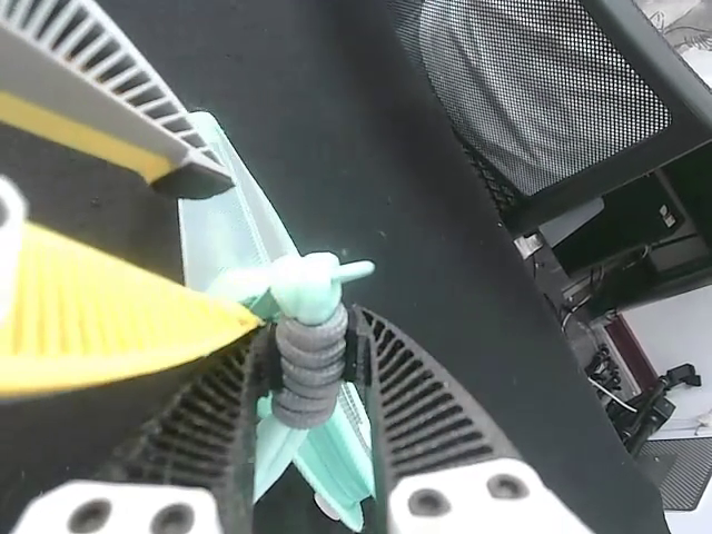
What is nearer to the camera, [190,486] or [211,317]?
[190,486]

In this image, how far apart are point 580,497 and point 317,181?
33.1 cm

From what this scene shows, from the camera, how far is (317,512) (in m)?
0.303

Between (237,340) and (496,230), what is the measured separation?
40.9 cm

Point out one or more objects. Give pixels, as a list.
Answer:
- mesh chair (534, 101)
- pouch (228, 223)

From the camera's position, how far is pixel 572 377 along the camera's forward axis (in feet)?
1.511

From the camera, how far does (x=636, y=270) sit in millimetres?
1982

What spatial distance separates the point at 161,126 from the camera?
0.379 feet

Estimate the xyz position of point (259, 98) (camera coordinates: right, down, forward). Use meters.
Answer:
(-0.071, -0.128, 0.401)

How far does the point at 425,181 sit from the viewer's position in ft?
1.519

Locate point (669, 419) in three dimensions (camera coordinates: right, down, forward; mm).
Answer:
(1032, 517, 1634)

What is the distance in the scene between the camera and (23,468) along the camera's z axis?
24.1 centimetres

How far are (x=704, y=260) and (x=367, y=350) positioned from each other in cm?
207.1

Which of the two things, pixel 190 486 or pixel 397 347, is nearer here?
pixel 190 486

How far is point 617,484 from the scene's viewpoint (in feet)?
1.433

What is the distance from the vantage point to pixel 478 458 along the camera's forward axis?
84 millimetres

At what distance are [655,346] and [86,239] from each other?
6.763 ft

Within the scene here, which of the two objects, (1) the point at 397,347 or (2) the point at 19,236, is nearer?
(2) the point at 19,236
